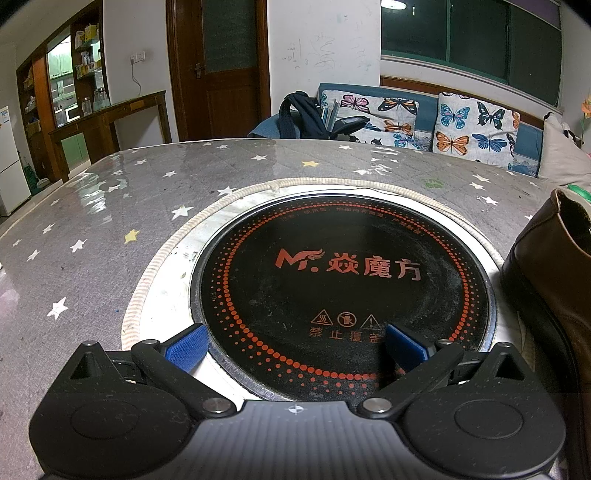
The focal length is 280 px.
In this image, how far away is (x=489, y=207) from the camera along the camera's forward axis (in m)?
0.269

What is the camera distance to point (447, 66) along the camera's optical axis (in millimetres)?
1673

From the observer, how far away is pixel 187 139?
202.0 centimetres

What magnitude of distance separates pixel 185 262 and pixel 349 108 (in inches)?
61.56

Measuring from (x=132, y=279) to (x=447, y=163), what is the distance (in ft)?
1.507

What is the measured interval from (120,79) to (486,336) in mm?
2855

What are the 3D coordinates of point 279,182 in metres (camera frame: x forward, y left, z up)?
(0.309, 0.020, 0.090)

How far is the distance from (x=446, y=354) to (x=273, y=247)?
0.529 feet

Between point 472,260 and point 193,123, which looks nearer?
point 472,260

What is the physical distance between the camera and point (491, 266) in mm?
195

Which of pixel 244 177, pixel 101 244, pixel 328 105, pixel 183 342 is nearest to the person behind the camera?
pixel 183 342

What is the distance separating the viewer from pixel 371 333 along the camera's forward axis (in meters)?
0.154

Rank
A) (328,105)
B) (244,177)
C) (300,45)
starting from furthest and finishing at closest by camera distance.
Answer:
(300,45), (328,105), (244,177)

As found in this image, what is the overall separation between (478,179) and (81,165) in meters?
3.894

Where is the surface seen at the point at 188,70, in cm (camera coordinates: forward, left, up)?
(171.8, 88.7, 155.3)

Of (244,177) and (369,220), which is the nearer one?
(369,220)

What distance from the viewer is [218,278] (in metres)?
0.193

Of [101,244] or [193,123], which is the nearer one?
[101,244]

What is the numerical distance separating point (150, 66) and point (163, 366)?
2533 millimetres

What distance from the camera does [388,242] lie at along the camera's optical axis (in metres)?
0.224

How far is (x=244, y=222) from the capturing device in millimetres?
249

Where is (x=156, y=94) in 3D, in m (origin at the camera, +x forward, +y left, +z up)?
(1.667, 1.105, 1.314)

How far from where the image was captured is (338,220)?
0.250 m
